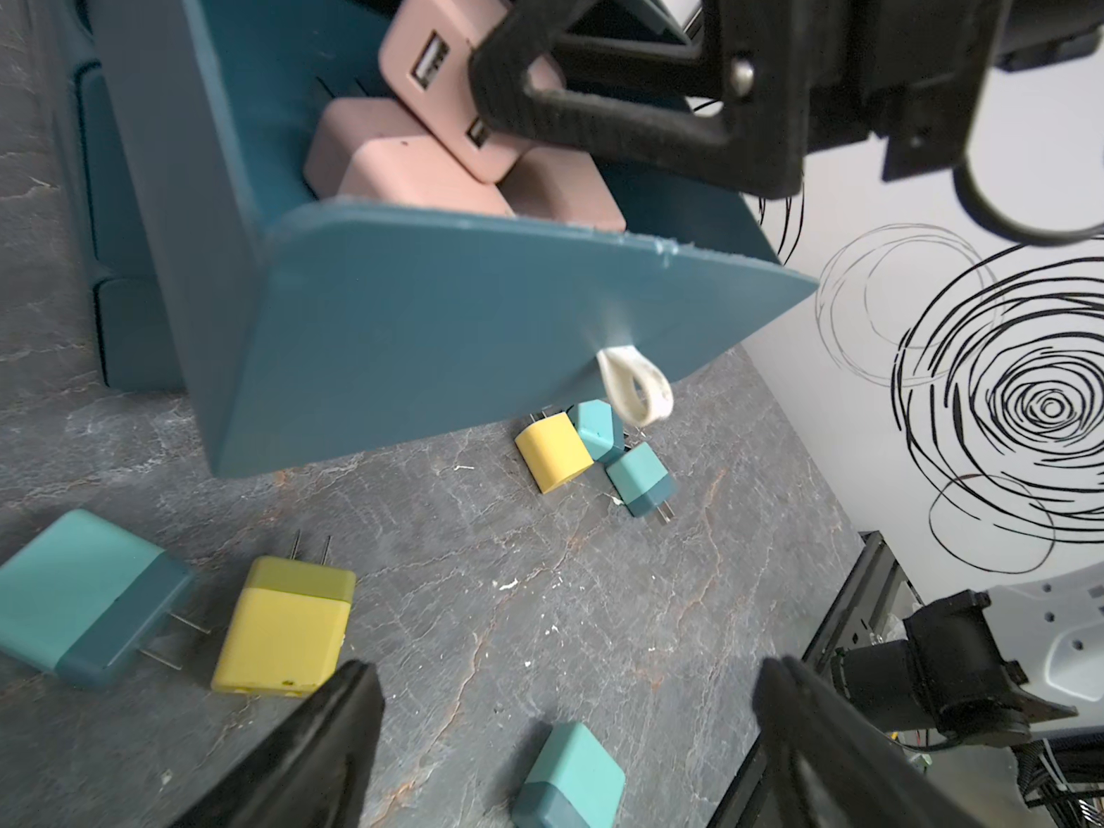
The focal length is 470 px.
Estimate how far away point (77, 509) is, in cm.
18.5
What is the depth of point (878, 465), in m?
0.664
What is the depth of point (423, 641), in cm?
24.0
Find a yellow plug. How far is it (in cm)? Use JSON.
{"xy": [284, 626], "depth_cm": 18.6}
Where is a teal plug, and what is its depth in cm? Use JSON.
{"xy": [72, 598], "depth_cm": 15.5}
